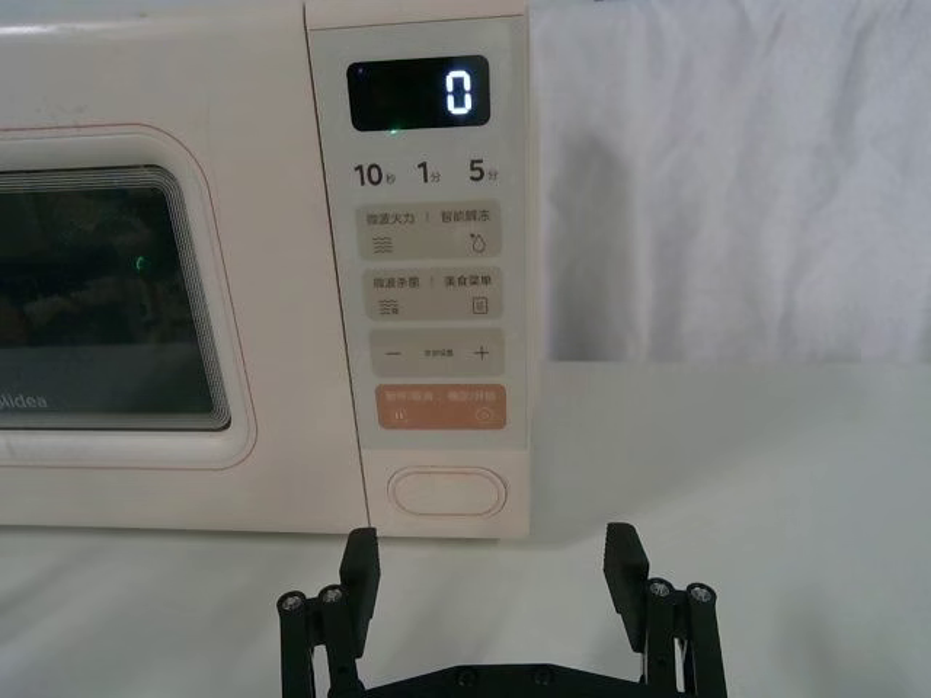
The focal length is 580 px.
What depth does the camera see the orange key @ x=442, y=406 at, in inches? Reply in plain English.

From the lens, the orange key @ x=442, y=406 is about 10 in away.

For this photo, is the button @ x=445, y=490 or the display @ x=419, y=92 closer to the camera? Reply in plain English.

When the button @ x=445, y=490 and the display @ x=419, y=92 are compared by distance to the camera, the closer is the display.

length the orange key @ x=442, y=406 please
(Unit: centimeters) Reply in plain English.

The longest visible dimension of the orange key @ x=442, y=406 is 6 cm.

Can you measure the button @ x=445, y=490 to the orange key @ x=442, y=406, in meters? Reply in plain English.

A string stretched from the button @ x=445, y=490 to the orange key @ x=442, y=406 would measure 0.05 m.

